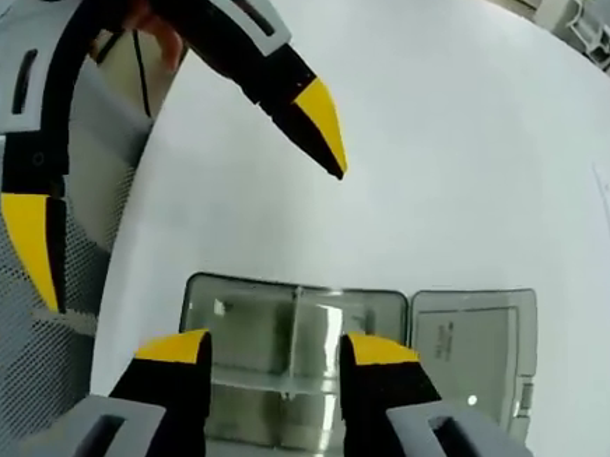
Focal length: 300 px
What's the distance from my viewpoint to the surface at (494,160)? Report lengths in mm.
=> 244 millimetres
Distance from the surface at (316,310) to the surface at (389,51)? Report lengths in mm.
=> 290 millimetres
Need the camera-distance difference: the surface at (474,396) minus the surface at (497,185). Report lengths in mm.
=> -88 millimetres
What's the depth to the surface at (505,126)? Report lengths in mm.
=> 264 millimetres
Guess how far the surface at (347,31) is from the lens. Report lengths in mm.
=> 296 millimetres
